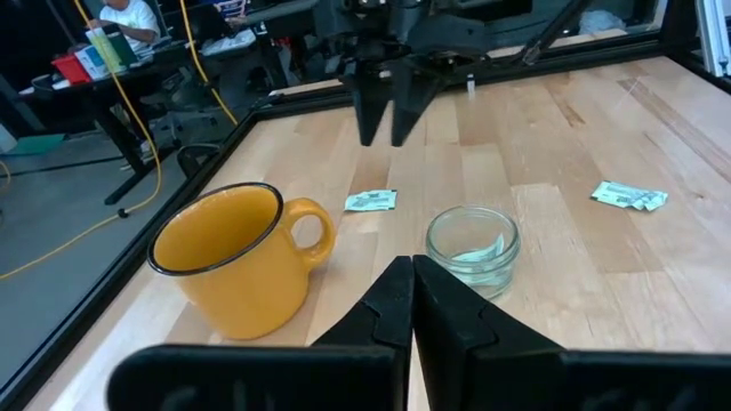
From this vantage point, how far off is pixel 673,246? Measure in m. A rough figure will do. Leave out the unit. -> 0.3
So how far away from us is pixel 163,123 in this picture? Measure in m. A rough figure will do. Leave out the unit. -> 3.4
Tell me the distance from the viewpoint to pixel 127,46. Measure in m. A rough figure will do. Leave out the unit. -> 2.0
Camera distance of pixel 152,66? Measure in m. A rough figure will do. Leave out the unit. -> 2.0
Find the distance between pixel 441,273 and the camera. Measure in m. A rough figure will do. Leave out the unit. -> 0.1
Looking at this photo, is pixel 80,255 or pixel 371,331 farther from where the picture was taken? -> pixel 80,255
